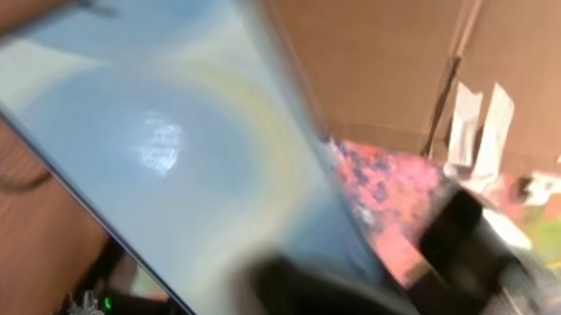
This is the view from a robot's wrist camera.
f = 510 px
Q1. Depth estimate for the spot at (58, 255), please. (in cm)
A1. 47.5 cm.

Q2. Compute the depth of the spot at (198, 118) in camera coordinates. (in cm)
A2. 16.7 cm.

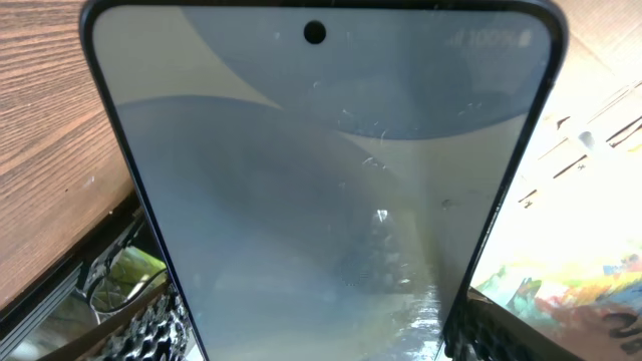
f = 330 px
Q3. Depth estimate for the spot at (566, 172), please. (in cm)
A3. 90.9 cm.

Q4. Compute the depth of the spot at (530, 267) in camera coordinates. (in cm)
A4. 112.4 cm.

